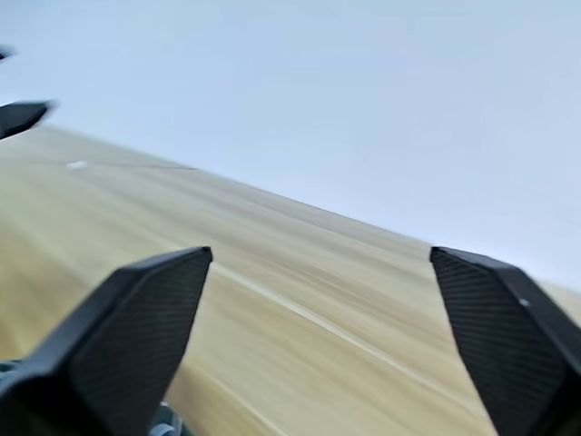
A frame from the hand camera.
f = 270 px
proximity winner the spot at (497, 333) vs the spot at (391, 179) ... The spot at (497, 333).
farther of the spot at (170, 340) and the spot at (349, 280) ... The spot at (349, 280).
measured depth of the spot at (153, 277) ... 2.5 inches.
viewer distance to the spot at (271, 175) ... 24.8 inches.
